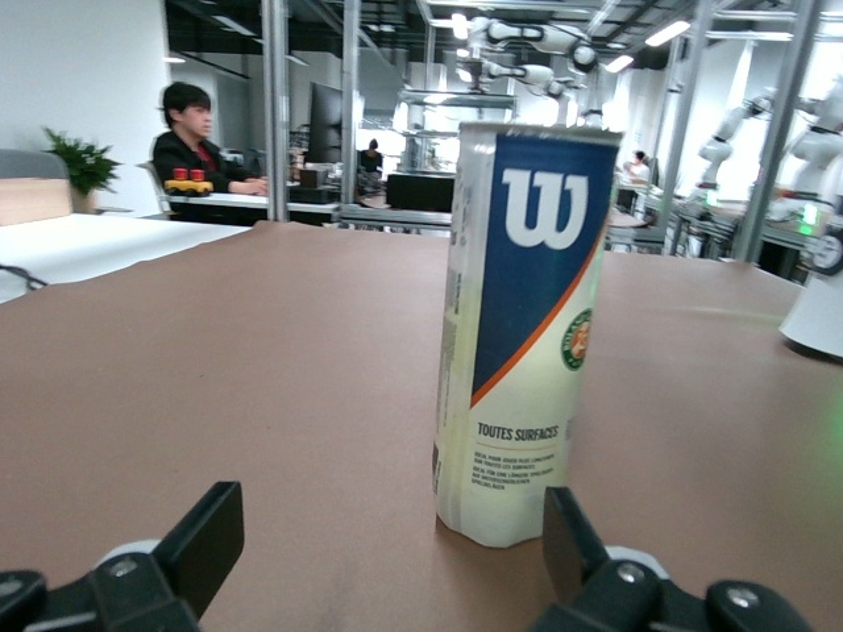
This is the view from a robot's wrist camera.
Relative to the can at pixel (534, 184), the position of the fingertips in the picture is lower.
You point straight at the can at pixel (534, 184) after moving 5.4 centimeters to the right and 11.4 centimeters up.
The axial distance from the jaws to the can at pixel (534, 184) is 5.4 centimeters.
